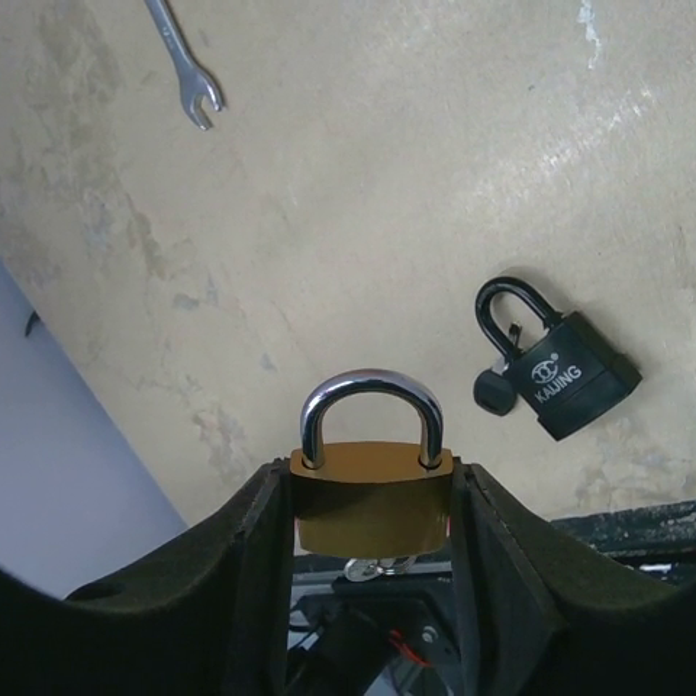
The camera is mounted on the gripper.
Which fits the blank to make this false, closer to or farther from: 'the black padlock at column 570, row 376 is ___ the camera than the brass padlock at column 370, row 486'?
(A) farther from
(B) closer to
(B)
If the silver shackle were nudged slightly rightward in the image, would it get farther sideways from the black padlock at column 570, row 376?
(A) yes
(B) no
(B)
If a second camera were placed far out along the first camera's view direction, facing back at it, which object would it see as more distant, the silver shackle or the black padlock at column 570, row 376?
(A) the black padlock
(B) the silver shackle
(B)
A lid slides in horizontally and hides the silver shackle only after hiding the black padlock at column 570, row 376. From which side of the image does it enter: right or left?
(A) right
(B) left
(A)
